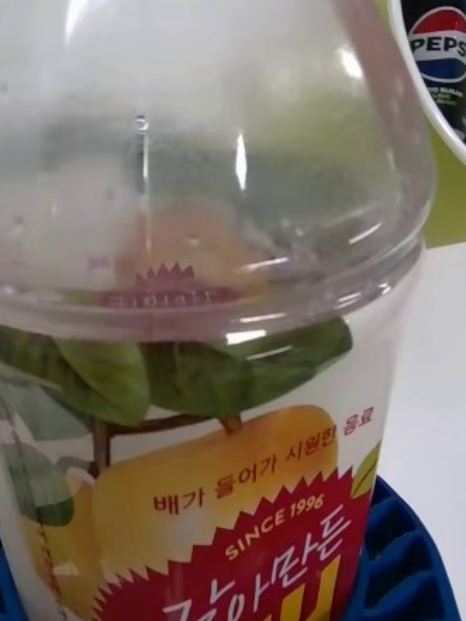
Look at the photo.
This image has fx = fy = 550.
Tell me which of the spot at (452, 13) and the spot at (448, 376) is more distant from the lens. Answer: the spot at (448, 376)
Say which is nearer to the lens: the spot at (430, 116) or the spot at (437, 368). Answer: the spot at (430, 116)
please estimate depth for the spot at (463, 458)
In centimeters, please. Answer: approx. 52.0 cm
I'm wondering how far the spot at (458, 83) is from the spot at (430, 116). In centimeters, please. Answer: approx. 9.8 cm
